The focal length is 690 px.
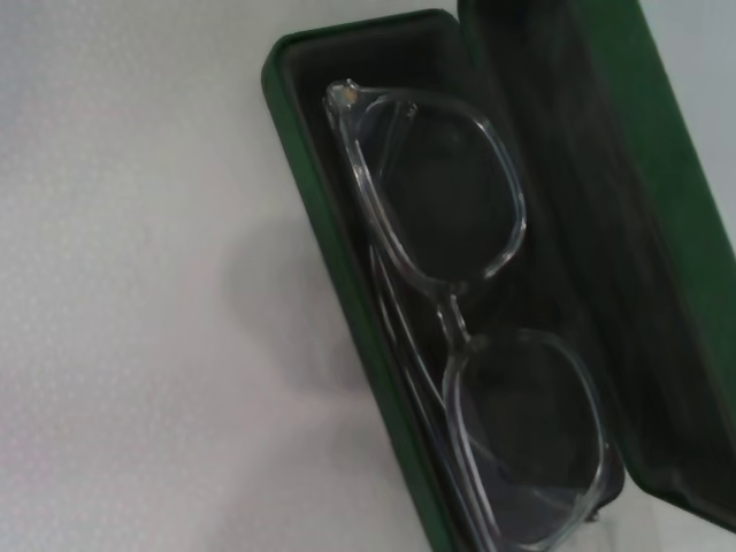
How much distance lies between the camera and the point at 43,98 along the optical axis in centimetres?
18.1

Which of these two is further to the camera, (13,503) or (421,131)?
(421,131)

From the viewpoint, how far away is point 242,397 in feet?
0.617

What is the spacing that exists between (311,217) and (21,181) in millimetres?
74

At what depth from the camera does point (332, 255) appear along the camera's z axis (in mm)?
195

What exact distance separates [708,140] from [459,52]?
0.138 metres

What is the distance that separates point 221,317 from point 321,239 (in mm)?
36

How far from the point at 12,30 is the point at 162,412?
0.346 ft

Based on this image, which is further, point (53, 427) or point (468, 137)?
point (468, 137)

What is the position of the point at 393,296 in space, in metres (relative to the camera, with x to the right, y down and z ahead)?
(0.005, 0.005, 0.191)

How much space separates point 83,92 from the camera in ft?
0.608

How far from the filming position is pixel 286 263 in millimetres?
200

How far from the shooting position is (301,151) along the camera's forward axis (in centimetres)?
19.3

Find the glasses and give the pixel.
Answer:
[446, 191]

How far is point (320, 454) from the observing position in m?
0.195

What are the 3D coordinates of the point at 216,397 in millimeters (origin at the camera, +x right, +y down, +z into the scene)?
(-42, 32, 185)

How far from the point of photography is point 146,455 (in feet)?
0.575
